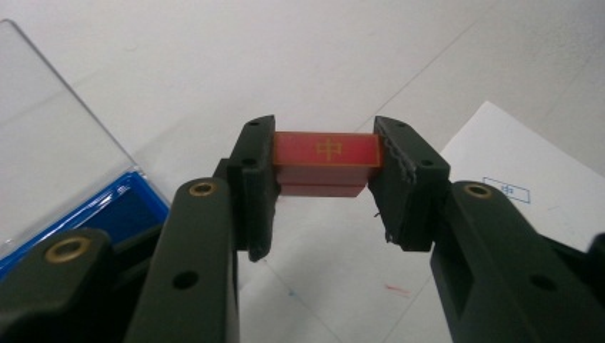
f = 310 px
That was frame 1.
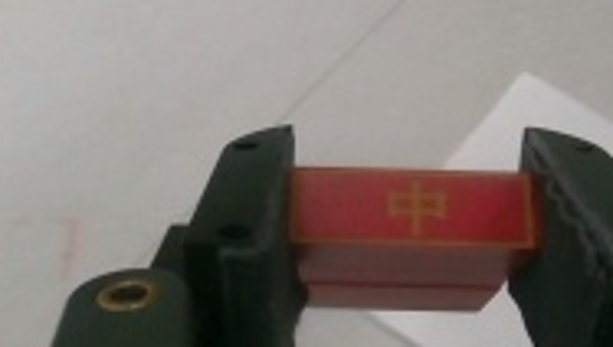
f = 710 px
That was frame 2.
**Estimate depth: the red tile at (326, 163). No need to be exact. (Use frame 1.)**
Its depth is about 10 centimeters.

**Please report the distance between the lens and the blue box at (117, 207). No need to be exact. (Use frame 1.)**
It's 16 centimeters away.

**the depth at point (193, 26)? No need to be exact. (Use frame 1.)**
I'd estimate 25 centimeters.

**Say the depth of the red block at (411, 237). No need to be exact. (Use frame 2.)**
10 centimeters or so.

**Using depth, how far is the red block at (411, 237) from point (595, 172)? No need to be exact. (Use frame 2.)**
Around 3 centimeters.

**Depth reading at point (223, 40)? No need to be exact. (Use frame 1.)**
Roughly 25 centimeters.

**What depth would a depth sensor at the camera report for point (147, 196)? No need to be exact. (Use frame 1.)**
Close to 17 centimeters.

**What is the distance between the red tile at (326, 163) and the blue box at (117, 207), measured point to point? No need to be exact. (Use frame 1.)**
Around 13 centimeters.

